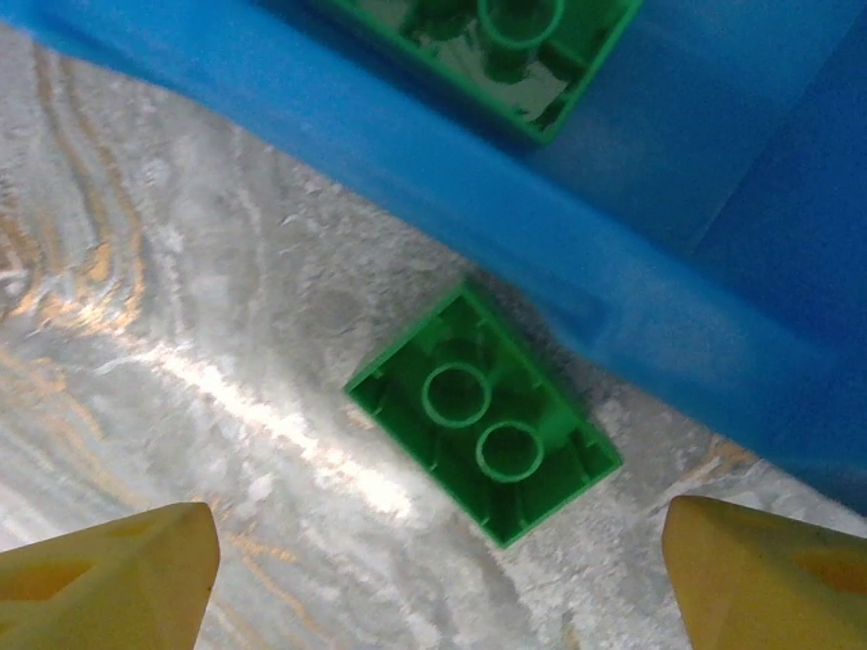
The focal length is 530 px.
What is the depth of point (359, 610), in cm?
14.4
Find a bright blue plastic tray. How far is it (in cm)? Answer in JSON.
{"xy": [684, 233], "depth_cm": 10.9}
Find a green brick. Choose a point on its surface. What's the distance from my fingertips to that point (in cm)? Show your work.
Where the fingertips would meet: at (441, 525), depth ≈ 9.3 cm
Green brick: at (458, 392), depth ≈ 11.0 cm
Ahead = object depth − fingertip depth = 11.0 − 9.3 = 1.7 cm
Right of the fingertips ≈ 0.4 cm
Down from the fingertips ≈ -2.2 cm
Straight-line distance = √(ahead² + right² + down²) = √(1.7² + 0.4² + (-2.2)²) = 2.8 cm
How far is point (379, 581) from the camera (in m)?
0.142
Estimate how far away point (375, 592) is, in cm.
14.3
